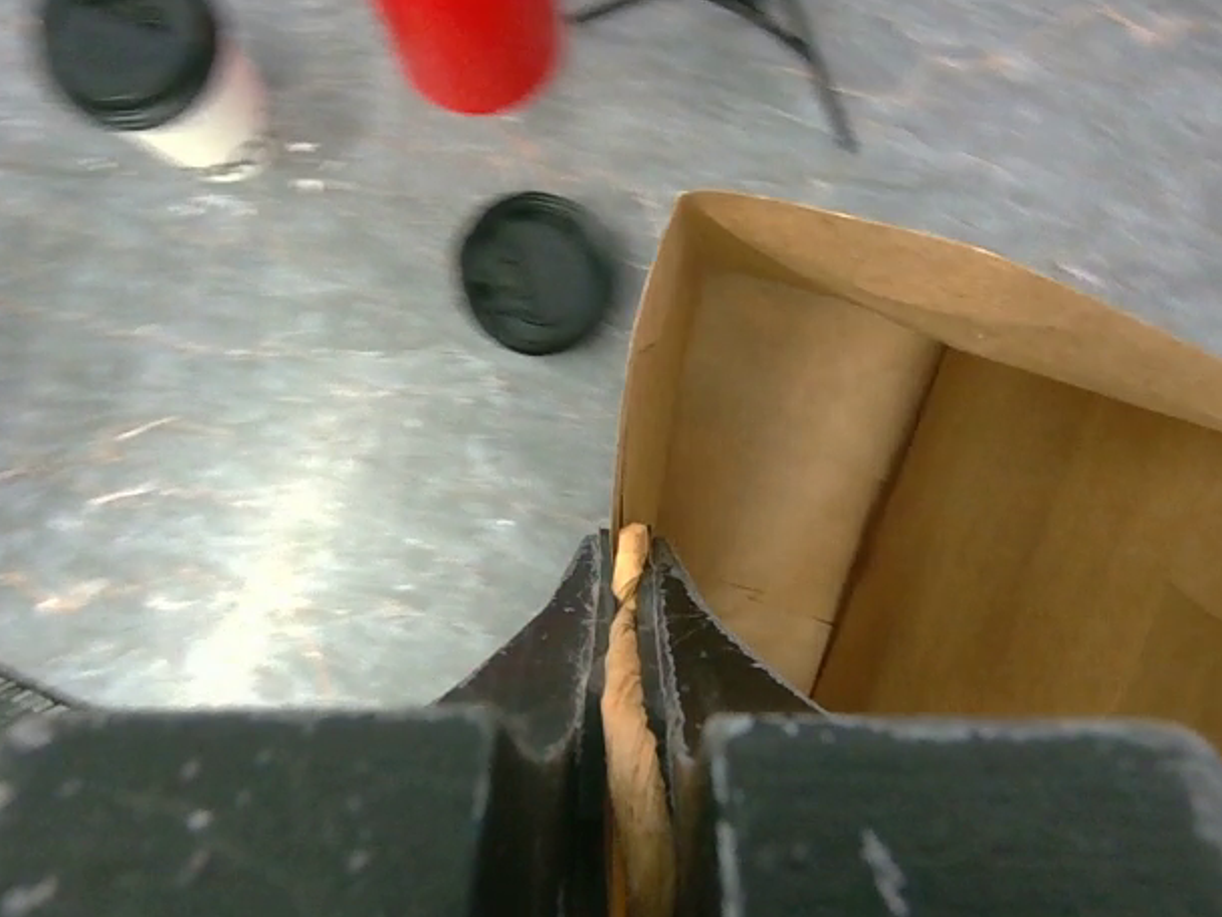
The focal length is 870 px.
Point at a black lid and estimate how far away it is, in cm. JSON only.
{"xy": [129, 21], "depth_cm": 40.8}
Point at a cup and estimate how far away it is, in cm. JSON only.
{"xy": [153, 73], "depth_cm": 40.7}
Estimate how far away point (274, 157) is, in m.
0.525
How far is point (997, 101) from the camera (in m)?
0.545
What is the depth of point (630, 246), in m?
0.528
